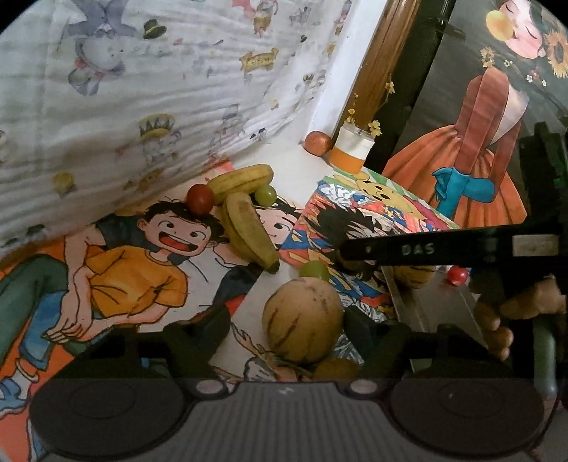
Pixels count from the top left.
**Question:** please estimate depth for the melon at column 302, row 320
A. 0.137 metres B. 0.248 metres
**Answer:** A

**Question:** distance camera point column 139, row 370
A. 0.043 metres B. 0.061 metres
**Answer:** B

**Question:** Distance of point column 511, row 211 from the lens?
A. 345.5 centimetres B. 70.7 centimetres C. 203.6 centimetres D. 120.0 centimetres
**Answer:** B

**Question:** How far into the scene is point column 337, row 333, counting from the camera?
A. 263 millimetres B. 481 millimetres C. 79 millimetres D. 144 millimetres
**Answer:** D

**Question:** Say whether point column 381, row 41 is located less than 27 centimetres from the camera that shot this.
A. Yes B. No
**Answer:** B

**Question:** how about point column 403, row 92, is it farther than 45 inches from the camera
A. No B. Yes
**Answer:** A

